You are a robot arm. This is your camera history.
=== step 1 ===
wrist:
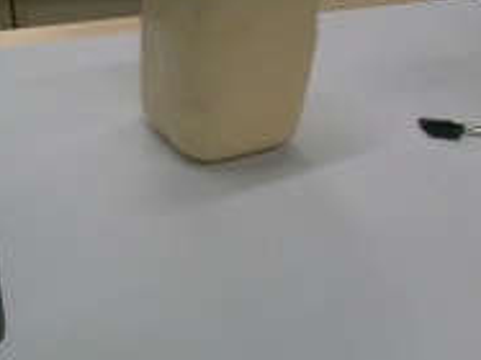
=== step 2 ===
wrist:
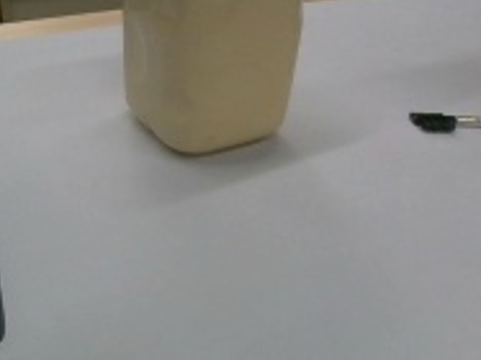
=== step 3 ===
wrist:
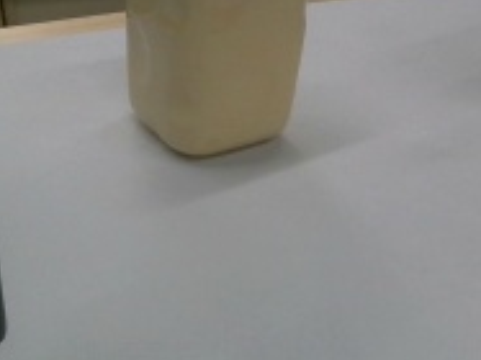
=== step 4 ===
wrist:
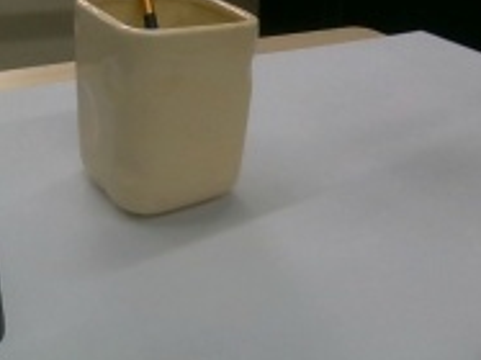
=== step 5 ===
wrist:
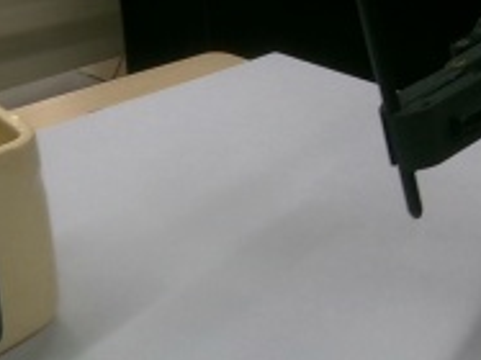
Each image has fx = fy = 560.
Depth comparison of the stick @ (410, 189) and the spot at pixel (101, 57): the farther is the spot at pixel (101, 57).
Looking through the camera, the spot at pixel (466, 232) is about 389 mm away.
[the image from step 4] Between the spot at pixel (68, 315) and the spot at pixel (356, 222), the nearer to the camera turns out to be the spot at pixel (68, 315).
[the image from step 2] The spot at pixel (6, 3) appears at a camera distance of 1448 mm.
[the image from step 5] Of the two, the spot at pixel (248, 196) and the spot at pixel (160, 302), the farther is the spot at pixel (248, 196).
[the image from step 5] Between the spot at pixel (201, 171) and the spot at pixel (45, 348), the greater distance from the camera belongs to the spot at pixel (201, 171).
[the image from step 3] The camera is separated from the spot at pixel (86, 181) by 293 mm.
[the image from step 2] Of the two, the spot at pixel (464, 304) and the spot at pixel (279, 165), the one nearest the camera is the spot at pixel (464, 304).
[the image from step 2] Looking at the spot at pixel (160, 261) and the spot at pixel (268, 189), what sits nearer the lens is the spot at pixel (160, 261).
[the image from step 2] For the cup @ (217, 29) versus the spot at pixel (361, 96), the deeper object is the spot at pixel (361, 96).
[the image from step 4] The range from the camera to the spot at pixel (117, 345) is 235 mm.
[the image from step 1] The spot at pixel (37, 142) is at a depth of 325 mm.
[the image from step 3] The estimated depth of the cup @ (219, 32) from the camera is 274 mm.
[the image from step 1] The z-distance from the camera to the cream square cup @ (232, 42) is 279 mm.
